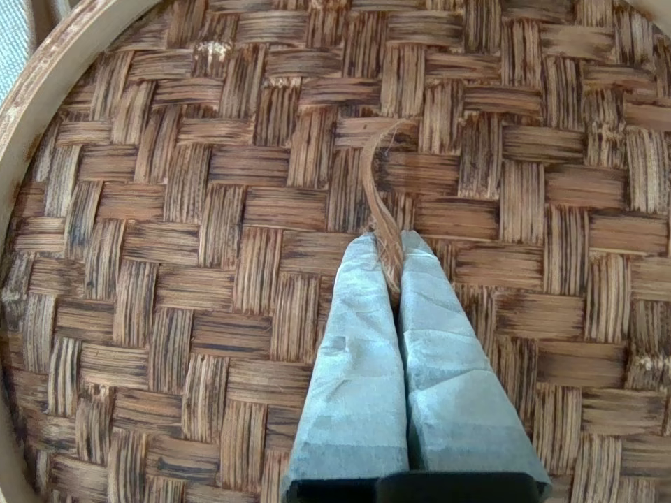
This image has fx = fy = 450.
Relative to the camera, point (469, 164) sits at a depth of 14.7 centimeters.
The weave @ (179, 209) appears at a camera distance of 15.8 centimeters.
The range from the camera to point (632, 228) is 13.7 centimeters.
